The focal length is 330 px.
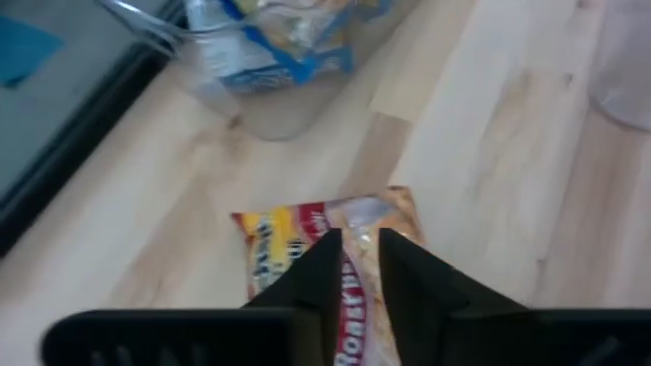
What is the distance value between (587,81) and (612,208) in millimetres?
97

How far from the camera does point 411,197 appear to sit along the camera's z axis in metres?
0.209

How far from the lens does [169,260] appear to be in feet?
0.741

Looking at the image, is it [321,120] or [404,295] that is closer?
[404,295]

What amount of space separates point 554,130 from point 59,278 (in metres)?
0.361

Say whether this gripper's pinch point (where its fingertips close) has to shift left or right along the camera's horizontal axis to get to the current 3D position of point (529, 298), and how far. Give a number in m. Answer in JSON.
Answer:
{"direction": "right", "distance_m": 0.101}

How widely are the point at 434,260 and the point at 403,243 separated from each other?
1.3cm

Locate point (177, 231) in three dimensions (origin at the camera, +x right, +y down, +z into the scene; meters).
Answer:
(-0.108, 0.032, 0.235)

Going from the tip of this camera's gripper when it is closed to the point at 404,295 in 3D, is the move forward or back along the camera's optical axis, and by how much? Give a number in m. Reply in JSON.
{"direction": "back", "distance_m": 0.032}

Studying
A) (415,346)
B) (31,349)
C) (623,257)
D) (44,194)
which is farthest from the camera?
(44,194)

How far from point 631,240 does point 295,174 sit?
0.677ft

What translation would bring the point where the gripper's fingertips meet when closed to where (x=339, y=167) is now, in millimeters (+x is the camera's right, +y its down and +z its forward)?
(-3, -33, 126)

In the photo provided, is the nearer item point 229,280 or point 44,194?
point 229,280

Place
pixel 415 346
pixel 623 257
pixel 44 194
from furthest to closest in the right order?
pixel 44 194 → pixel 623 257 → pixel 415 346

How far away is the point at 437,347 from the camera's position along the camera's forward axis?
6.1 centimetres

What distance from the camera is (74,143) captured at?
0.831ft

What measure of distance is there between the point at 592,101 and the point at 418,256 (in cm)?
22.7

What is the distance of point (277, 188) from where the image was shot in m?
0.236

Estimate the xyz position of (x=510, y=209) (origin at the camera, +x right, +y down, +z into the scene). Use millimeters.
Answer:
(112, 14, 203)

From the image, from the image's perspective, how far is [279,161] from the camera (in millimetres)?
246

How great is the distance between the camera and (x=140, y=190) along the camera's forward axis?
0.254m

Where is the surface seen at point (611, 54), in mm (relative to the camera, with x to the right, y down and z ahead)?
(206, -97, 237)

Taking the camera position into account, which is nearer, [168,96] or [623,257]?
[623,257]

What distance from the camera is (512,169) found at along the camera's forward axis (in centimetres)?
21.4

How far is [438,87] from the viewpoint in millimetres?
250

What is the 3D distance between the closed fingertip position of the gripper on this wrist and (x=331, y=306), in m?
0.047

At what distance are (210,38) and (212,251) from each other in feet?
0.468
